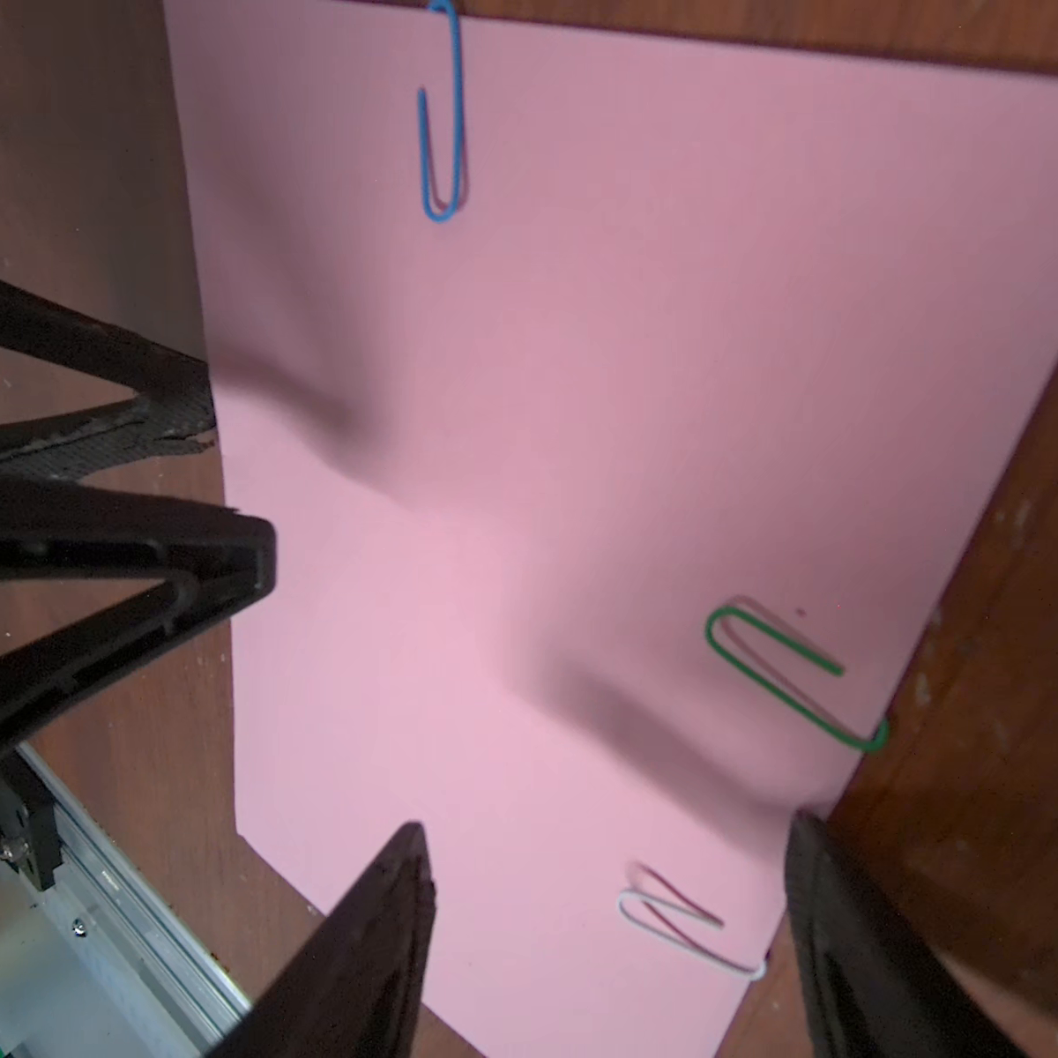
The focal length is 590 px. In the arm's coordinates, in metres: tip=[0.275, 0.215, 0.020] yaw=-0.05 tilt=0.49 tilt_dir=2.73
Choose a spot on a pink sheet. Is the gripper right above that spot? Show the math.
Pink sheet: pixel (622, 413)
Going straight down, the gripper lands at: (654, 795)
Gap right in the image ≈ -0.006 m
Gap up in the image ≈ 0.065 m
Image right, in the arm's axes = (cos(yaw), sin(yaw)) = (cos(-0.05), sin(-0.05)) = (0.999, -0.050)
Image up, in the arm's axes = (-sin(yaw), cos(yaw)) = (0.050, 0.999)
Move = gap right × image right + gap up × image up = -0.006 × (0.999, -0.050) + 0.065 × (0.050, 0.999) = (-0.003, 0.065) m
Goal = tip + move = (0.275, 0.215) + (-0.003, 0.065) = (0.272, 0.280) m
Distance to move = √((-0.003)² + 0.065²) = 0.065 m
Lined up (within 0.02 m)? 0.065 ≥ 0.02, so no
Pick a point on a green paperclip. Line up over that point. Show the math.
Green paperclip: pixel (797, 679)
Going straight down, the gripper lands at: (654, 795)
Gap right in the image ≈ 0.023 m
Gap up in the image ≈ 0.029 m
Image right, in the arm's axes = (cos(yaw), sin(yaw)) = (cos(-0.05), sin(-0.05)) = (0.999, -0.050)
Image up, in the arm's axes = (-sin(yaw), cos(yaw)) = (0.050, 0.999)
Move = gap right × image right + gap up × image up = 0.023 × (0.999, -0.050) + 0.029 × (0.050, 0.999) = (0.024, 0.028) m
Goal = tip + move = (0.275, 0.215) + (0.024, 0.028) = (0.299, 0.243) m
Distance to move = √(0.024² + 0.028²) = 0.037 m
Lined up before the move (within 0.02 m)? 0.037 ≥ 0.02, so no
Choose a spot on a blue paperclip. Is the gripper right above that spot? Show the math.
Blue paperclip: pixel (444, 120)
Going straight down, the gripper lands at: (654, 795)
Gap right in the image ≈ -0.037 m
Gap up in the image ≈ 0.104 m
Image right, in the arm's axes = (cos(yaw), sin(yaw)) = (cos(-0.05), sin(-0.05)) = (0.999, -0.050)
Image up, in the arm's axes = (-sin(yaw), cos(yaw)) = (0.050, 0.999)
Move = gap right × image right + gap up × image up = -0.037 × (0.999, -0.050) + 0.104 × (0.050, 0.999) = (-0.032, 0.106) m
Goal = tip + move = (0.275, 0.215) + (-0.032, 0.106) = (0.243, 0.321) m
Distance to move = √((-0.032)² + 0.106²) = 0.111 m
Lined up (within 0.02 m)? 0.111 ≥ 0.02, so no
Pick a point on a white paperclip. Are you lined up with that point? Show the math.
White paperclip: pixel (691, 927)
Going straight down, the gripper lands at: (654, 795)
Gap right in the image ≈ 0.008 m
Gap up in the image ≈ -0.025 m
Image right, in the arm's axes = (cos(yaw), sin(yaw)) = (cos(-0.05), sin(-0.05)) = (0.999, -0.050)
Image up, in the arm's axes = (-sin(yaw), cos(yaw)) = (0.050, 0.999)
Move = gap right × image right + gap up × image up = 0.008 × (0.999, -0.050) + (-0.025) × (0.050, 0.999) = (0.007, -0.025) m
Goal = tip + move = (0.275, 0.215) + (0.007, -0.025) = (0.282, 0.190) m
Distance to move = √(0.007² + (-0.025)²) = 0.026 m
Lined up (within 0.02 m)? 0.026 ≥ 0.02, so no
